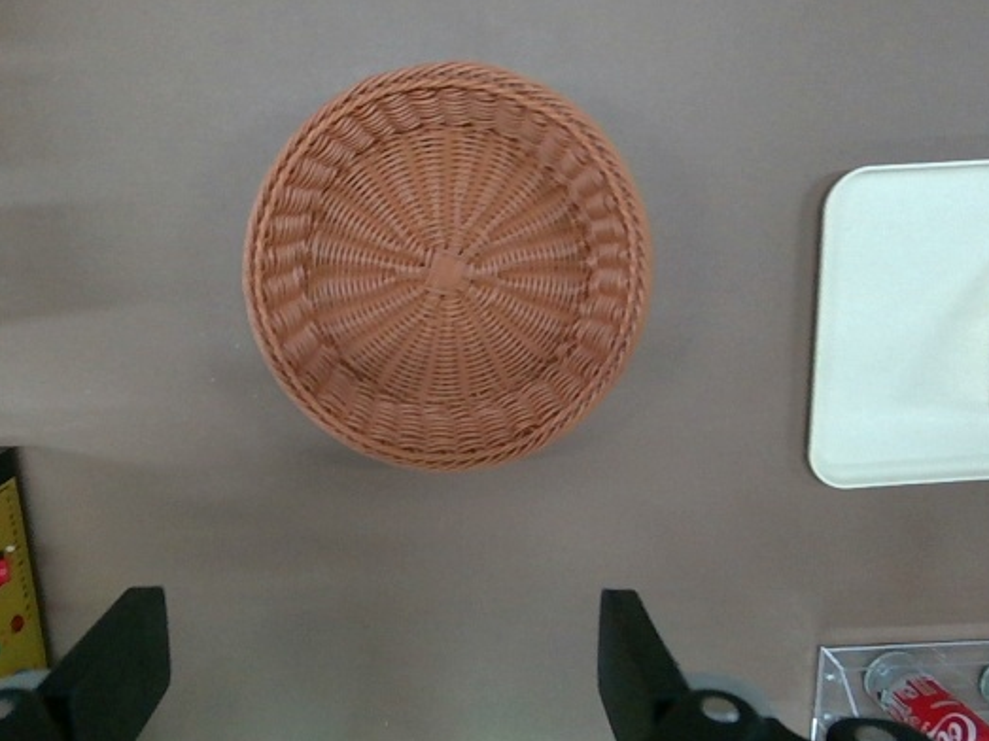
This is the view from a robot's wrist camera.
The reddish-brown wicker basket at <449, 259> stays where it is. Does the tray at <916, 237> need to be moved left or right to reach it? -> left
Is the reddish-brown wicker basket at <449, 259> narrower than a width of 5.6 in? -> no
